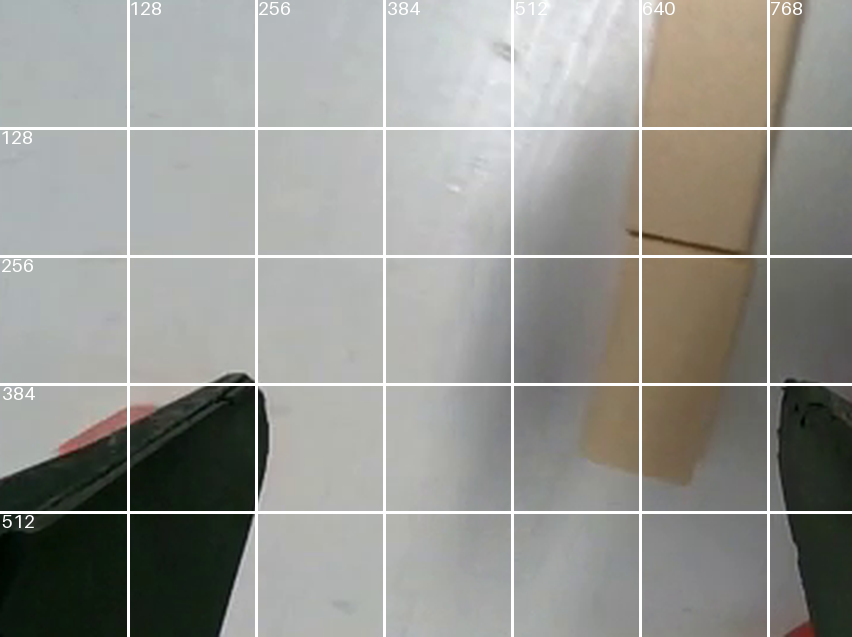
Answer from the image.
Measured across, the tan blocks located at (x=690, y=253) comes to 28 mm.
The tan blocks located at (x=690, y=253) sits 217 mm from the camera.
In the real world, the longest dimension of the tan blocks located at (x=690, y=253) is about 58 mm.
